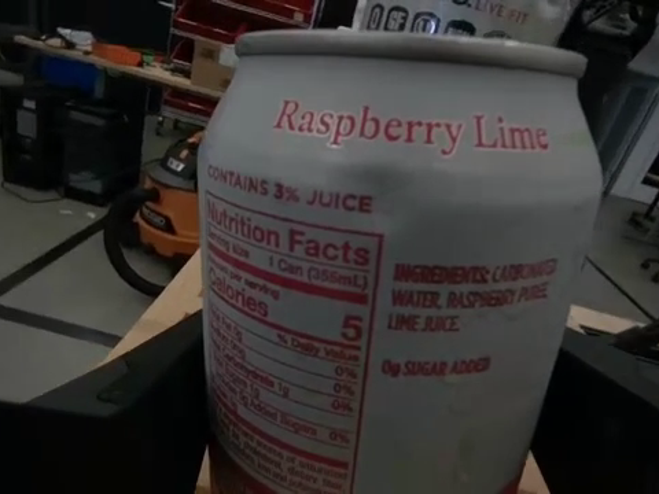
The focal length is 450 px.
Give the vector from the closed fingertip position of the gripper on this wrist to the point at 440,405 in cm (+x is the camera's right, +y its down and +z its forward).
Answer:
(0.5, 0.2, -4.9)

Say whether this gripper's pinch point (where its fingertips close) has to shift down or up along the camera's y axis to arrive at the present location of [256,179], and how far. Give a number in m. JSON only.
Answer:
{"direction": "up", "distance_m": 0.029}

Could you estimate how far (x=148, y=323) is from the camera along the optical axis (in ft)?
0.614

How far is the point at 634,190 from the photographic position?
506.5cm

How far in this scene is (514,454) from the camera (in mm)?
71

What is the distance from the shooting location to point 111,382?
0.064 m

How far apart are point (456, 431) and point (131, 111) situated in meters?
2.813

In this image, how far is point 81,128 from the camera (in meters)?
2.335

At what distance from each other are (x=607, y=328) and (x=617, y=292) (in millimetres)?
3079

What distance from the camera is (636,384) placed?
66mm

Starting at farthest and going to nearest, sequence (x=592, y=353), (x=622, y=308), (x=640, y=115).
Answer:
(x=640, y=115) → (x=622, y=308) → (x=592, y=353)

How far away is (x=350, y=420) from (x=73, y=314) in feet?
6.085

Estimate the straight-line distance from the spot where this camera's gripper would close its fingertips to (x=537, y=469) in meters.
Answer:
0.111

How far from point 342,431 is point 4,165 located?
9.799 ft

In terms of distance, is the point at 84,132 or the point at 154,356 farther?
the point at 84,132

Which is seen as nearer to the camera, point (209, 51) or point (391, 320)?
point (391, 320)

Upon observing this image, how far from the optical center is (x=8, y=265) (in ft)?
5.910

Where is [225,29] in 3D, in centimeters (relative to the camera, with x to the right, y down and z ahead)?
(-83.3, -174.6, 356.5)

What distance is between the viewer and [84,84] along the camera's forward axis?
2545 mm

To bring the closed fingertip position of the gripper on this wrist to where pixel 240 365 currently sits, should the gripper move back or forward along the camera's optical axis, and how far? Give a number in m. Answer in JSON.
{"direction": "back", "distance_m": 0.043}

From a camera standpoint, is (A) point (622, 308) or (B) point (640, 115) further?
(B) point (640, 115)

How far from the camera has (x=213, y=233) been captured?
6.6 cm

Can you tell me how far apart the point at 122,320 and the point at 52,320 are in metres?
0.231

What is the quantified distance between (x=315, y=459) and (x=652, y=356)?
782 mm

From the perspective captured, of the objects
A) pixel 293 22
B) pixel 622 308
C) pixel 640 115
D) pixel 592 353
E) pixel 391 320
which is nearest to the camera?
pixel 391 320

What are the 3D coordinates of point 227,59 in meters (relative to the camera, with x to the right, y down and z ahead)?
(-0.534, -0.976, 2.317)

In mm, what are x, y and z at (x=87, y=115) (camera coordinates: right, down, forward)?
(-1260, -682, 2303)
